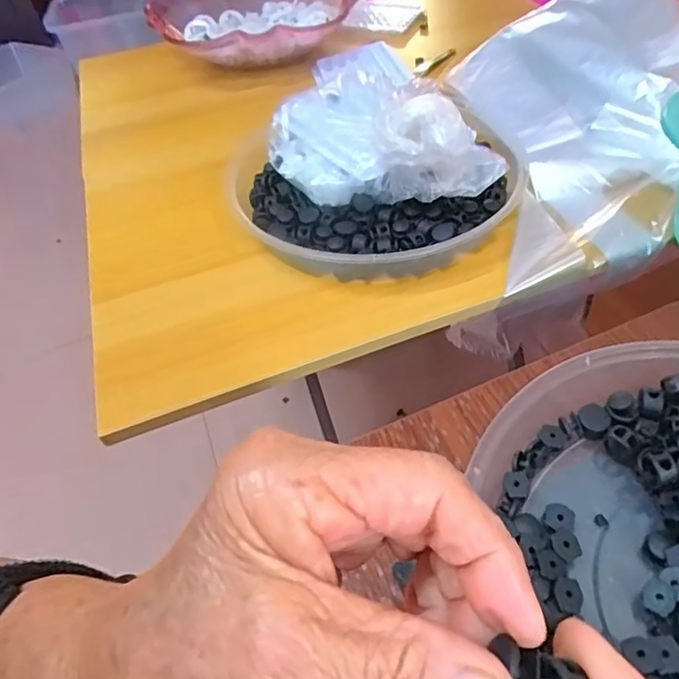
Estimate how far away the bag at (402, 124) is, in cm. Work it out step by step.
Edges: (269, 163), (507, 163)
Physical span ≈ 18.6 cm
Span in the image = 507 − 269 = 238 px
Focal length ≈ 570 px
Distance from the camera = focal length × physical span ÷ span in the image = 570 × 18.6 ÷ 238 = 44.5 cm
